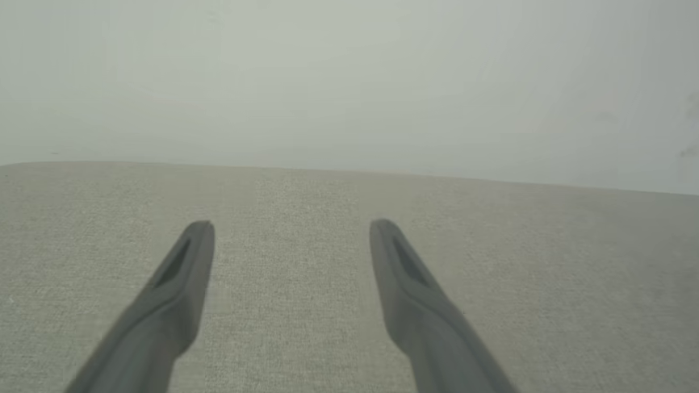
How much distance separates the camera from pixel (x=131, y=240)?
Somewhere near 315 mm.
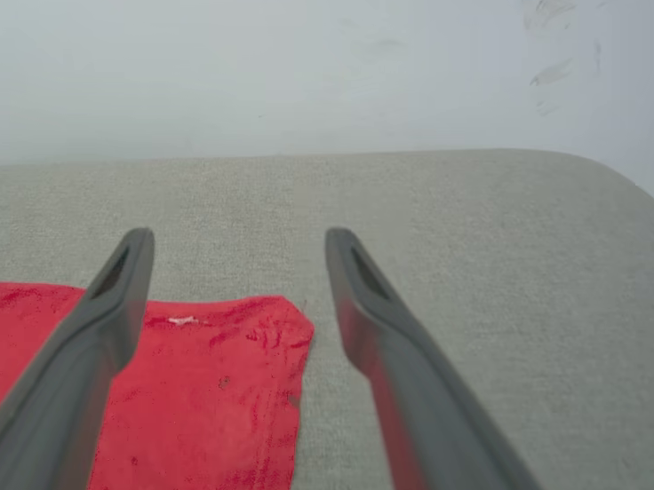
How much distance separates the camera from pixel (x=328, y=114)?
Somewhere near 594 mm.
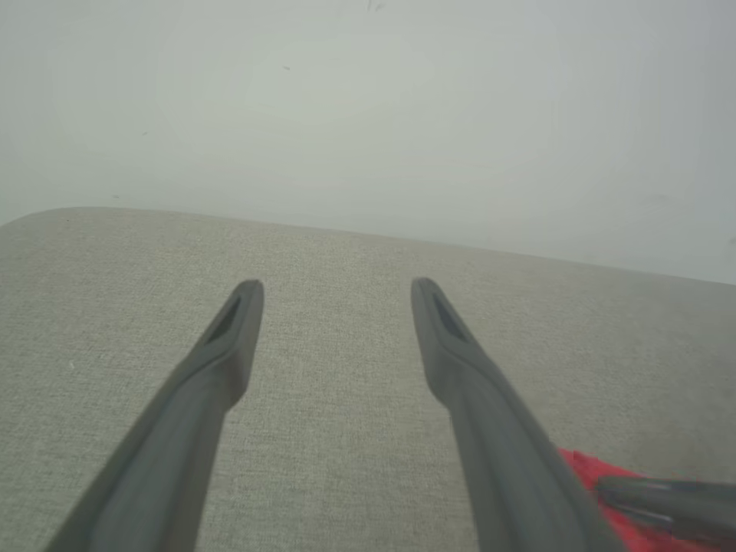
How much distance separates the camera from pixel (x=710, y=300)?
Somewhere near 465 mm.
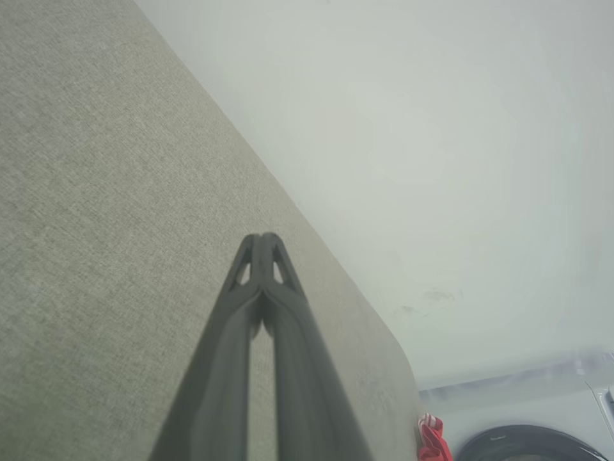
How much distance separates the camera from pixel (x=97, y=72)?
Somewhere near 216 mm.
